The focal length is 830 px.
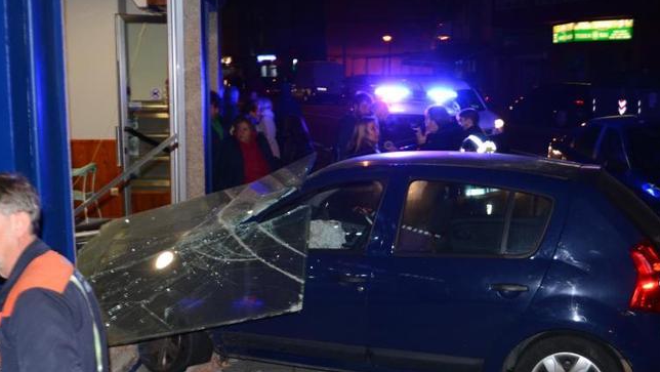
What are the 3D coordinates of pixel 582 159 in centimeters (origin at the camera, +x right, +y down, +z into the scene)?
(357, -38, 1166)

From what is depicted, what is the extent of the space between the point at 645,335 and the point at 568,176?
43.5 inches

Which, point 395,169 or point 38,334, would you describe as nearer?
point 38,334

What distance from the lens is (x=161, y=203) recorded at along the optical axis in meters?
10.6

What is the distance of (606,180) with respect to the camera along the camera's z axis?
5.52m

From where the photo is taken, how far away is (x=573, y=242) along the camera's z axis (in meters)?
5.18

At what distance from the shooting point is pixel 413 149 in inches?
415

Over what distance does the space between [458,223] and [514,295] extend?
62 cm

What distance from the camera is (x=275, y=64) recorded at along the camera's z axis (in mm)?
44935

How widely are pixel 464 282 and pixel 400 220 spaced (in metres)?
0.60

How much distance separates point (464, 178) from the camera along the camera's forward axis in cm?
551

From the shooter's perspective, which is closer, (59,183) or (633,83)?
(59,183)

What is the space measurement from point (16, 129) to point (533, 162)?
3.41m

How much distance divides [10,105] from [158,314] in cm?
160

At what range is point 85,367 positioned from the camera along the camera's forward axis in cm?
269

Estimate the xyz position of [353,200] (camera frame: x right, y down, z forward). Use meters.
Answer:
(0.16, 0.10, 5.90)

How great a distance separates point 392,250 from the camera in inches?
215

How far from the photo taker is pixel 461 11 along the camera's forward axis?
204ft

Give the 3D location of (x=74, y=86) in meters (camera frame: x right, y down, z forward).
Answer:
(-3.25, -1.26, 10.52)

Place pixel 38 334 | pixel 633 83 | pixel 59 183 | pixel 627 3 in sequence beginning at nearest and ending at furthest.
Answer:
pixel 38 334, pixel 59 183, pixel 633 83, pixel 627 3

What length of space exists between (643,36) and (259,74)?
19212 millimetres

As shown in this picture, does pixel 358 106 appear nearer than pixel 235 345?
No

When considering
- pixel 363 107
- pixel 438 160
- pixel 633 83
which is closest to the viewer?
pixel 438 160
